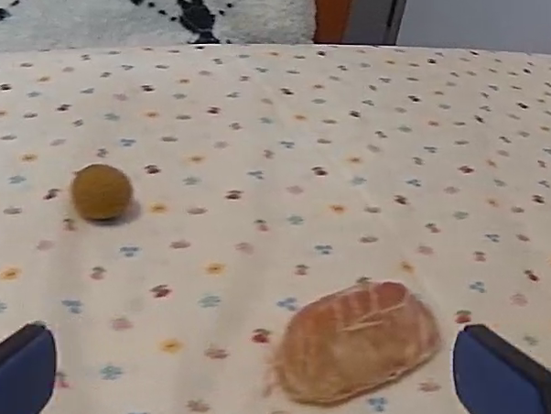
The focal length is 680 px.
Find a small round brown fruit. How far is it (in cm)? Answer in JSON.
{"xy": [101, 190], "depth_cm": 29.9}
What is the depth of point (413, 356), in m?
0.25
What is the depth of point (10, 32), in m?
0.65
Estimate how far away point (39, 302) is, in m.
0.26
